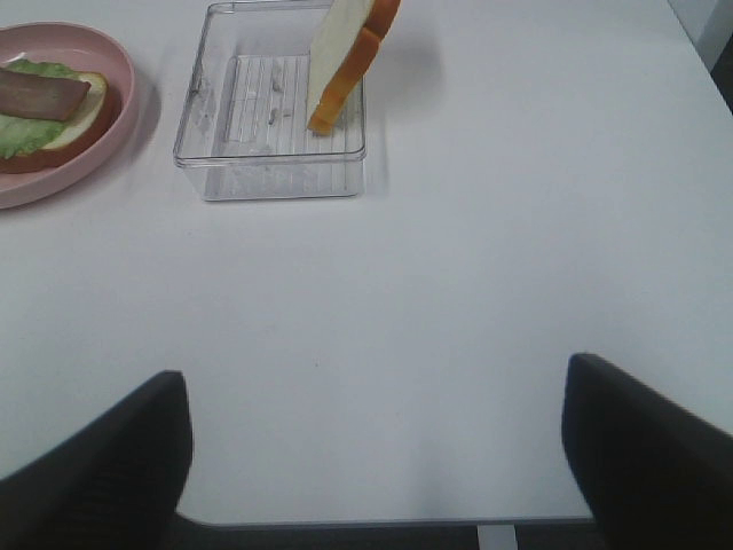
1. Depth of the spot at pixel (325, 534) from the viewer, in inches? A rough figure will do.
12 in.
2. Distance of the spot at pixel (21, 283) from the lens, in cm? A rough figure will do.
40 cm.
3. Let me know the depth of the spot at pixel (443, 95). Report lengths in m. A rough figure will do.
0.49 m.
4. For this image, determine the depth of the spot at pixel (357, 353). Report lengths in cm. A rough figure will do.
36 cm.
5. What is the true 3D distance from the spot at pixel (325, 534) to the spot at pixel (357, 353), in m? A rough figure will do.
0.10 m.
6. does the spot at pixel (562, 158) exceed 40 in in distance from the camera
No.
